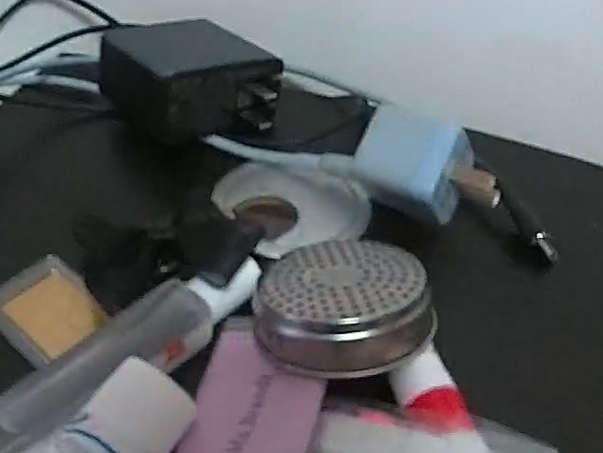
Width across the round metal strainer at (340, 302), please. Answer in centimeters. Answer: 4.8 centimeters.
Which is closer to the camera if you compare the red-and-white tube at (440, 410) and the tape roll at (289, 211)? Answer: The red-and-white tube.
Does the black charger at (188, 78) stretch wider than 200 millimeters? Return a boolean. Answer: False
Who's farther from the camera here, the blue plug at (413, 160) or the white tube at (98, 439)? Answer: The blue plug.
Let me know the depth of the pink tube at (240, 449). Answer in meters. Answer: 0.159 meters.
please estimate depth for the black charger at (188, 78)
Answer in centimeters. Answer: 25.9 centimeters.
